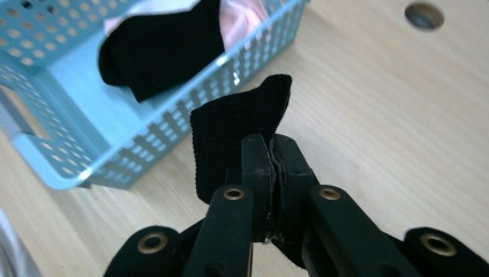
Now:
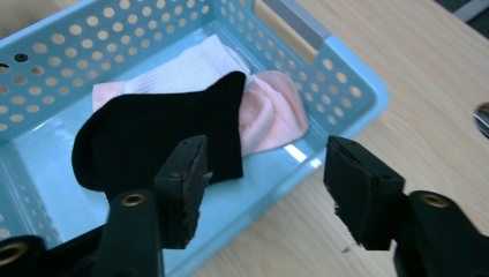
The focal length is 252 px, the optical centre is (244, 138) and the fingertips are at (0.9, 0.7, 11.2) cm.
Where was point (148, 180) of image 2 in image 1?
[158, 70]
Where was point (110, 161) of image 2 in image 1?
[127, 59]
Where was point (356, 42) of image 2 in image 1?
out of view
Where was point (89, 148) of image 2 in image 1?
[111, 54]
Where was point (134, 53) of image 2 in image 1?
out of view
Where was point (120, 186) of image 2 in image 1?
[139, 77]
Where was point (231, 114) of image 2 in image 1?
[213, 20]
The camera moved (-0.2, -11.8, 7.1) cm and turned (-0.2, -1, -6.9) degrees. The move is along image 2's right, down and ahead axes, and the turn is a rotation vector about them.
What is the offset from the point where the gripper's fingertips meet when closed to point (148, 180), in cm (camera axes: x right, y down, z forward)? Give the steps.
Match in image 1: (158, 70)
Lens distortion: small
With the camera's turn undone = (158, 70) rotated by (0.2, 1, 6.9) degrees = (172, 60)
Disparity in y = 60 - 180 = -120 px
Pixels from centre = 60 - 138 = -78 px
Depth = (focal length * move down - pixels from centre * move ahead) / disparity = (252 * (-11.8) - (-78) * 7.1) / (-120) = (-2973.6 - (-553.8)) / (-120) = -2419.8 / (-120) = 20.2 cm
Right of the camera = (x - centre x) * depth / focal length = (148 - 244) * 20.2 / 252 = -7.7 cm
Down from the camera = (y - centre y) * depth / focal length = (180 - 138) * 20.2 / 252 = 3.4 cm
Offset = (right, down, depth) - fingertips = (-7.7, 3.4, 20.2) - (0.9, 0.7, 11.2) = (-8.6, 2.7, 9.0) cm
Would closing now pinch that exact spot? no
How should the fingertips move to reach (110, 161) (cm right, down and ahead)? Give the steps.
Match in image 1: (127, 59)
Lens distortion: small
With the camera's turn undone = (127, 59) rotated by (0.2, 1, 6.9) degrees = (142, 45)
Disparity in y = 45 - 161 = -116 px
Pixels from centre = 45 - 138 = -93 px
Depth = (focal length * move down - pixels from centre * move ahead) / disparity = (252 * (-11.8) - (-93) * 7.1) / (-116) = (-2973.6 - (-660.3)) / (-116) = -2313.3 / (-116) = 19.9 cm
Right of the camera = (x - centre x) * depth / focal length = (110 - 244) * 19.9 / 252 = -10.6 cm
Down from the camera = (y - centre y) * depth / focal length = (161 - 138) * 19.9 / 252 = 1.8 cm
Offset = (right, down, depth) - fingertips = (-10.6, 1.8, 19.9) - (0.9, 0.7, 11.2) = (-11.5, 1.1, 8.7) cm
Would closing now pinch that exact spot? no
